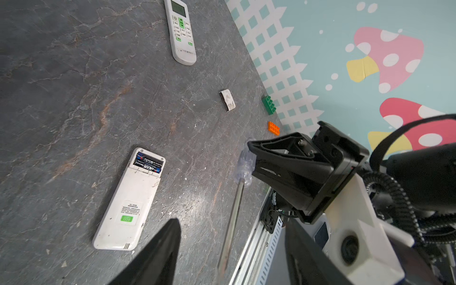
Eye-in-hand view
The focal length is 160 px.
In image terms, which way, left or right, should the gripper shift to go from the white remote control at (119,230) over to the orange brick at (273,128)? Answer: Right
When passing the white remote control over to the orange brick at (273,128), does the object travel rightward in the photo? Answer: Yes
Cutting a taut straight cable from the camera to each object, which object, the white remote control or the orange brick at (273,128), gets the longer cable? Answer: The orange brick
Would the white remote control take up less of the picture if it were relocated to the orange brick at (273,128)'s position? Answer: Yes
